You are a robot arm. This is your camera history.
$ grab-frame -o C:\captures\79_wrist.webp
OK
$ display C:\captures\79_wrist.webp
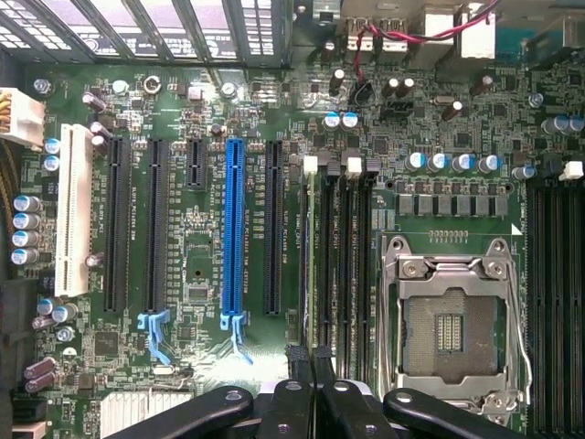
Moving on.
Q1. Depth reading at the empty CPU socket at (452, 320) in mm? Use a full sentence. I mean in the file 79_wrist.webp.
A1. The distance from the camera to the empty CPU socket at (452, 320) is 191 millimetres.

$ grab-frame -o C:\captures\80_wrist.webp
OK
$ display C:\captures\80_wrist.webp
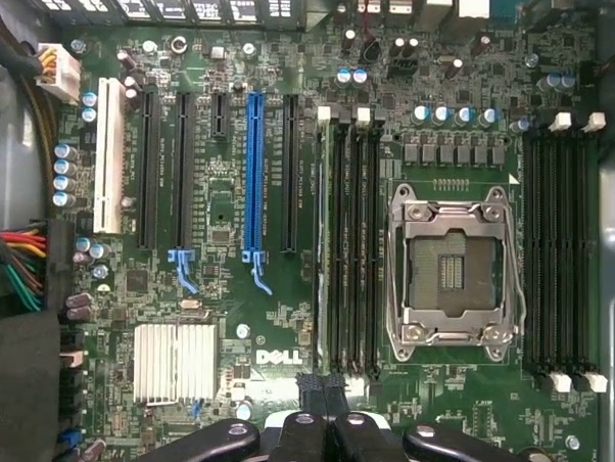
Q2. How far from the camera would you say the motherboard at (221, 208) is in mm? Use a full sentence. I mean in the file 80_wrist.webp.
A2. The camera sees the motherboard at (221, 208) at a depth of 234 millimetres.

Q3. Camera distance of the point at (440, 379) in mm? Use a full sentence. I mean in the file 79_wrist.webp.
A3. The photo places the point at (440, 379) at a depth of 188 millimetres.

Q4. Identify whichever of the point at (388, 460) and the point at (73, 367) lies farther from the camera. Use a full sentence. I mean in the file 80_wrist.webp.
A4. Between the point at (388, 460) and the point at (73, 367), the greater distance from the camera belongs to the point at (73, 367).

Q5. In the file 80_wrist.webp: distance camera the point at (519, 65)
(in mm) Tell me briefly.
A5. The point at (519, 65) sits 246 millimetres from the camera.

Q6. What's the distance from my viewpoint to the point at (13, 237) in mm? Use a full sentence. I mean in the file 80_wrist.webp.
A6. Judging by eye, the point at (13, 237) is 188 millimetres from the camera.

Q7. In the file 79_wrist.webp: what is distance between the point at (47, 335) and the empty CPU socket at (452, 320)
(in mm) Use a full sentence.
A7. The distance from the point at (47, 335) to the empty CPU socket at (452, 320) is 215 millimetres.

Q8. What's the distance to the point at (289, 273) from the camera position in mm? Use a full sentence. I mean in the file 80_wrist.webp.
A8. Looking through the camera, the point at (289, 273) is about 233 millimetres away.

